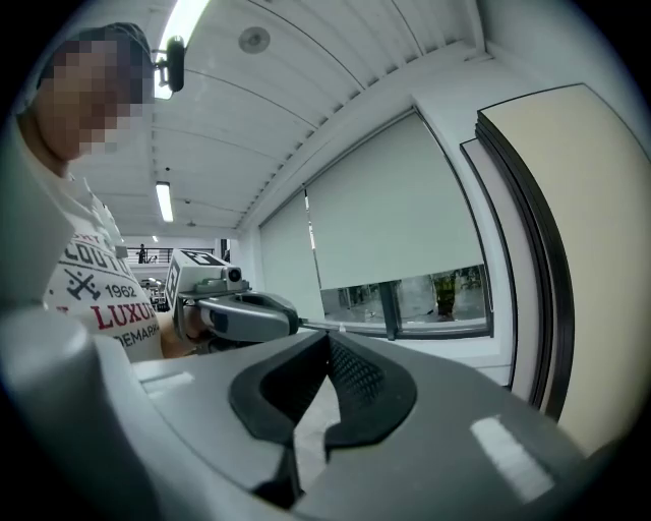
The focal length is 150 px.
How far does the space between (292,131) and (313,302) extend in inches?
87.38

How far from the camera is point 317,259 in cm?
195.5

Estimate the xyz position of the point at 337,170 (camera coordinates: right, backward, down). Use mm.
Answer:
(93, -1751, -1087)

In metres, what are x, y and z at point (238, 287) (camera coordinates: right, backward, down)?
(-0.121, -0.184, 0.039)

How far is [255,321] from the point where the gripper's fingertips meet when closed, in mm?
53

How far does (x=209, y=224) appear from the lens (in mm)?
3032

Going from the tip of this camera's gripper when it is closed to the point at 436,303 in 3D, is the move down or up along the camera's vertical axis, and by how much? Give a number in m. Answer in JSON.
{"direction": "down", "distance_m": 0.371}

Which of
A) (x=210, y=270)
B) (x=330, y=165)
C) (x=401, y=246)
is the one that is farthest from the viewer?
(x=330, y=165)

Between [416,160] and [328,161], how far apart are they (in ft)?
3.610

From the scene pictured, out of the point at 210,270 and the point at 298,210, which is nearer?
the point at 210,270

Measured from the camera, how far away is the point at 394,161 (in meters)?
1.272

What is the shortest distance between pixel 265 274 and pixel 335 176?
2259mm

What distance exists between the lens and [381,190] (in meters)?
1.370

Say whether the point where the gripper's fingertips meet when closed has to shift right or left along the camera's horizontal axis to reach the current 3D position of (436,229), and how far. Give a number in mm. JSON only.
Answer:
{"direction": "right", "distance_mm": 852}

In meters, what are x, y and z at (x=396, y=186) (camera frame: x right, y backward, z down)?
(0.612, -1.274, -0.656)

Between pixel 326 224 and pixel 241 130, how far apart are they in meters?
1.553

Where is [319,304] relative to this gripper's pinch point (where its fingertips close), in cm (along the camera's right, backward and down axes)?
(-11.9, -181.2, 55.1)

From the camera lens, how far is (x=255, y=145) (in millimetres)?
1605

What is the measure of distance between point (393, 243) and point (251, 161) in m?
2.166

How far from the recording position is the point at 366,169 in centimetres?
147.7

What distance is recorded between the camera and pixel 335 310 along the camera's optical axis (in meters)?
2.008

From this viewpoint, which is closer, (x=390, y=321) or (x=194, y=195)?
(x=390, y=321)

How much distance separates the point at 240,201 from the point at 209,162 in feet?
3.682

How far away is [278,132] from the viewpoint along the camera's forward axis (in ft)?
4.980

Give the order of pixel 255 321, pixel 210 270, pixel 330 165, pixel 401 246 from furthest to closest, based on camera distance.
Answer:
pixel 330 165 → pixel 401 246 → pixel 210 270 → pixel 255 321

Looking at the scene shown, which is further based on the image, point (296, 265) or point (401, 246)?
point (296, 265)

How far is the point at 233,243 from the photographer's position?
385.1cm
